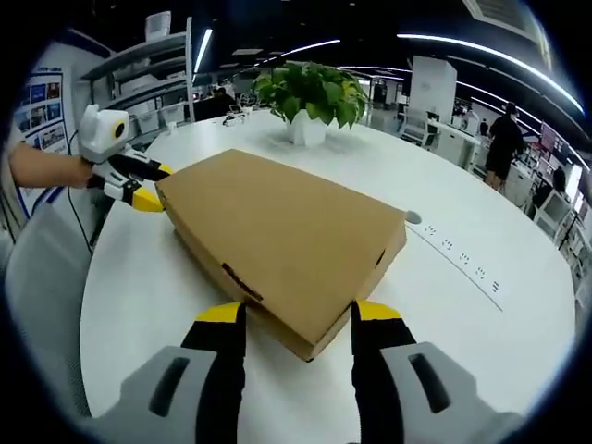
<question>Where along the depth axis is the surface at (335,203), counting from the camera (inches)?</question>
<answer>6.8in</answer>
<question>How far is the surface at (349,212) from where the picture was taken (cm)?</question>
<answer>16.2cm</answer>
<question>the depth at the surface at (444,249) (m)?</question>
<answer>0.250m</answer>
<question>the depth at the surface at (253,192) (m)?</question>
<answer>0.187m</answer>
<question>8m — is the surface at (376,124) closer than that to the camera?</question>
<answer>yep</answer>
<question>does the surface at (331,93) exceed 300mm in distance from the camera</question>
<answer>yep</answer>
